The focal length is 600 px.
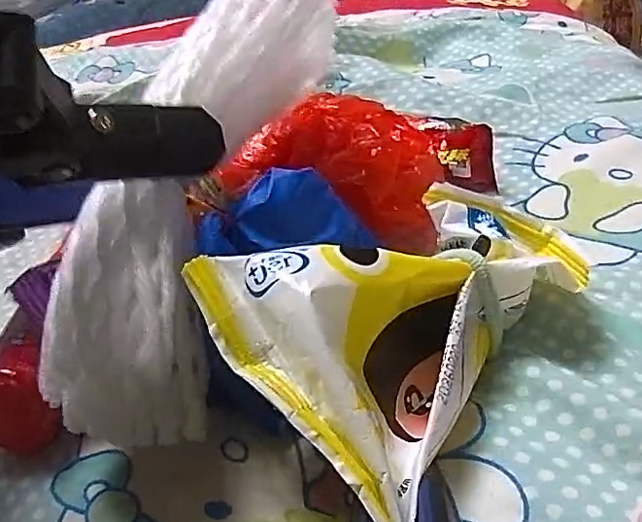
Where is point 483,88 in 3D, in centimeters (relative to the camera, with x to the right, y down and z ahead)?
(8.1, -9.2, 29.6)

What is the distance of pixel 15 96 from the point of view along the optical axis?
83 mm

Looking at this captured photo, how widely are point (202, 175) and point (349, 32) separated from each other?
258 mm

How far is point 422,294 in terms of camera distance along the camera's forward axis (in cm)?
13.5

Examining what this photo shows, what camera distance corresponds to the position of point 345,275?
13.0 cm

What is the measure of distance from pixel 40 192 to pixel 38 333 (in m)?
0.038

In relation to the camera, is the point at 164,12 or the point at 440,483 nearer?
the point at 440,483

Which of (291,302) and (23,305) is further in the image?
(23,305)

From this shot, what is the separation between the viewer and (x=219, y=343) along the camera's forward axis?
118mm

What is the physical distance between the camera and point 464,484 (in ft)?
0.411

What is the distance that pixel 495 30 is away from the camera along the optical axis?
0.382 meters

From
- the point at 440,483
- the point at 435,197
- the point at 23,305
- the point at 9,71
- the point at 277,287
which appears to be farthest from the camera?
the point at 435,197

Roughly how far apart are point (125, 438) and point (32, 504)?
4.3 centimetres

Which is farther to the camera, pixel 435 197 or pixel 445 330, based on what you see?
pixel 435 197

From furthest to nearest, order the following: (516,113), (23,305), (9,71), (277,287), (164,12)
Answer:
(164,12) > (516,113) > (23,305) > (277,287) > (9,71)

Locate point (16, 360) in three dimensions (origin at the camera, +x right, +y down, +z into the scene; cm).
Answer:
(-8.1, 2.3, 14.3)

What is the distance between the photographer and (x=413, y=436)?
118mm

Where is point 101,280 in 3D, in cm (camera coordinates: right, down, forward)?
(-4.6, 0.3, 12.1)

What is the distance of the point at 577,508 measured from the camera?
0.114 m

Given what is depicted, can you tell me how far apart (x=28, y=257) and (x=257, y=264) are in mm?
160

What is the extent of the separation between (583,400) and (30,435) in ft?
0.484

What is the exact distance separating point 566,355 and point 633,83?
218 millimetres

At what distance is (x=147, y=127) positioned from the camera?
12.7 cm
